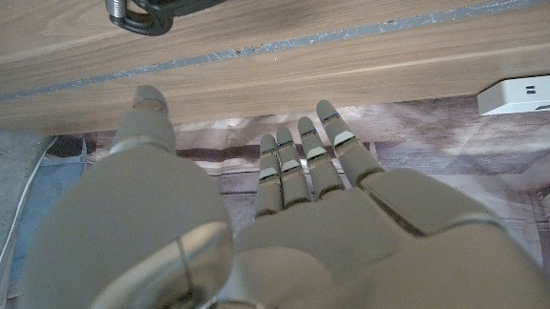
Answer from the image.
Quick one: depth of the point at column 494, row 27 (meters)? Roughly 0.263 m from the viewpoint.
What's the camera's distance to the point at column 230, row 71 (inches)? The camera is 14.2 in from the point at column 230, row 71.
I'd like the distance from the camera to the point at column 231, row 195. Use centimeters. Close to 52.1 cm.
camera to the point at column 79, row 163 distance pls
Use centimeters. Depth: 66.5 cm.
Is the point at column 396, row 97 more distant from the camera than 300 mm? yes
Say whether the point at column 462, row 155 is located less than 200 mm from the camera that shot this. no
